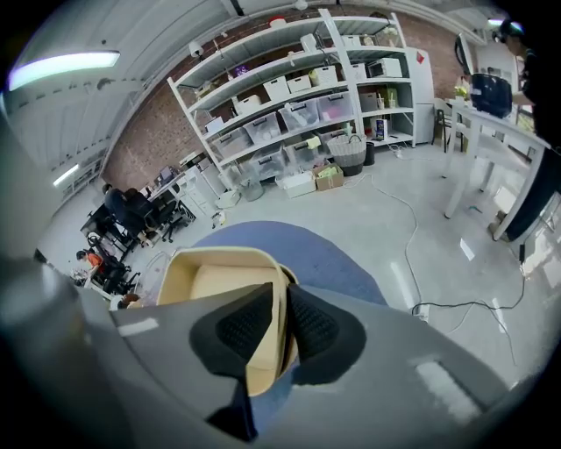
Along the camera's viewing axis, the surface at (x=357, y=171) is 132.8 centimeters out.
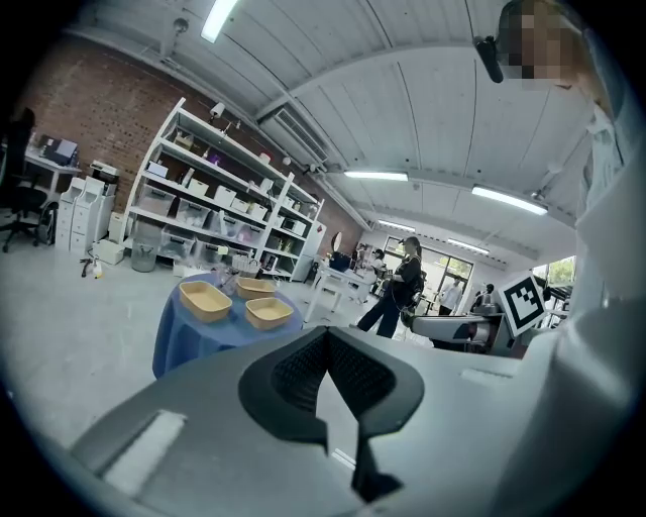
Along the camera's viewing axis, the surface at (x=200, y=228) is 163.4 centimeters out.
